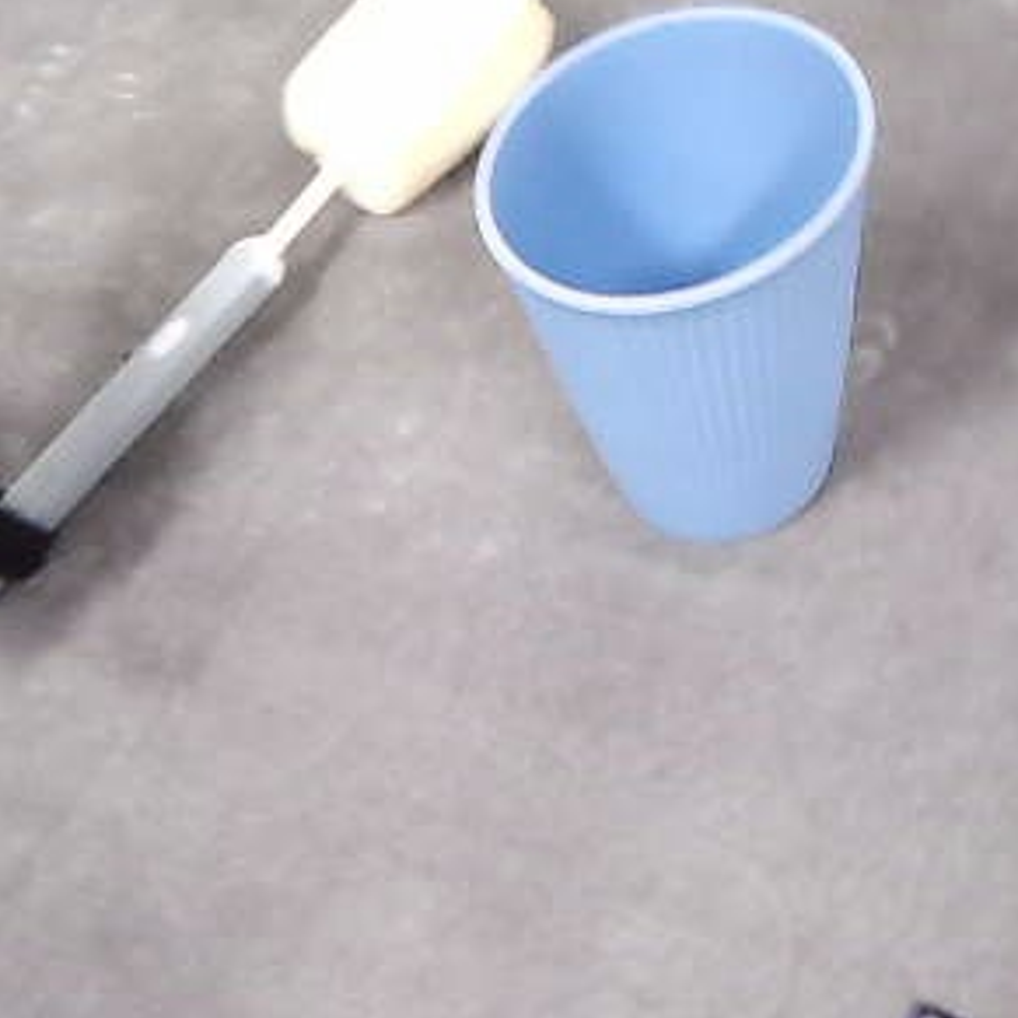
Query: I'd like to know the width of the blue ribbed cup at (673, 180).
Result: 78 mm
